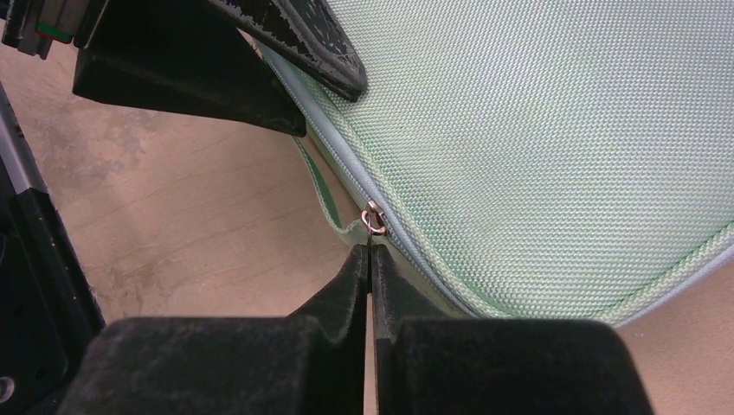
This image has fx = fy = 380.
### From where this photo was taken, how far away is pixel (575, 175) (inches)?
Somewhere near 5.0in.

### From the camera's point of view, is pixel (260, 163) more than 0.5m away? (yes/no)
No

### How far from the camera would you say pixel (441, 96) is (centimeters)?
13.9cm.

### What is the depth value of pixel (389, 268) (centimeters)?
That's 11.4cm.

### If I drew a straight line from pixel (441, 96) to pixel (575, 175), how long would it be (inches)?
That's roughly 2.1in.

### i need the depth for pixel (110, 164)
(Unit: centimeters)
Pixel (110, 164) sits about 25.3cm away.

